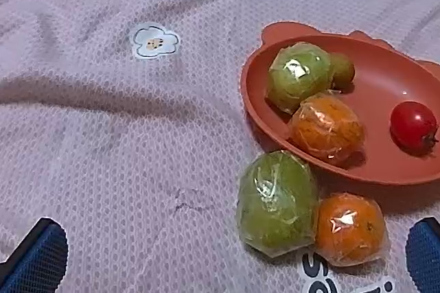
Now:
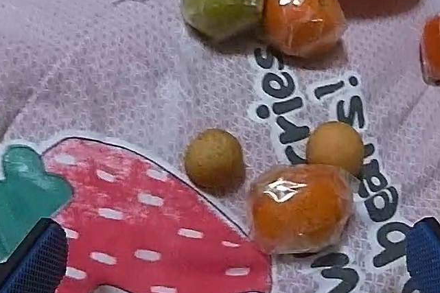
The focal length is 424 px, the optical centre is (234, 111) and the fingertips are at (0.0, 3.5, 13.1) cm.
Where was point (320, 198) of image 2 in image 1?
out of view
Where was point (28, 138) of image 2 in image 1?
out of view
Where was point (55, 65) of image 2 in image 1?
out of view
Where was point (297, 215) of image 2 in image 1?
out of view
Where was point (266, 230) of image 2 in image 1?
out of view
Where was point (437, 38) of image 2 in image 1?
out of view
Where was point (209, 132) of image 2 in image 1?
out of view
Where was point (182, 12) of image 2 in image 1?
[239, 228]
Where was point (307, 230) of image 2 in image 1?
out of view
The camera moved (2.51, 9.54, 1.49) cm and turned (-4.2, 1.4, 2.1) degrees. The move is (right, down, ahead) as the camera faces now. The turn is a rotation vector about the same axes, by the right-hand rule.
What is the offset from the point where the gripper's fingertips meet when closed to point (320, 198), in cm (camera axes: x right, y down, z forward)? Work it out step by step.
Match in image 1: out of view, so can't triangulate
Depth ≈ 14.7 cm
Right of the camera = (x − centre x) × depth / focal length = (320 − 234) × 14.7 / 424 = 3.0 cm
Down from the camera = (y − centre y) × depth / focal length = (198 − 111) × 14.7 / 424 = 3.0 cm
From the fingertips = (right, down, depth) − fingertips = (3.0, 3.0, 14.7) − (0.0, 3.5, 13.1) = (3.0, -0.5, 1.6) cm
Between the fingers? no
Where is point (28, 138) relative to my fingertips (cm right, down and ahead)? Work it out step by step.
Match in image 1: out of view, so can't triangulate
Depth ≈ 16.2 cm
Right of the camera ≈ -8.6 cm
Down from the camera ≈ 1.1 cm
From the fingertips = (right, down, depth) − fingertips = (-8.6, 1.1, 16.2) − (0.0, 3.5, 13.1) = (-8.6, -2.4, 3.1) cm
Between the fingers? no
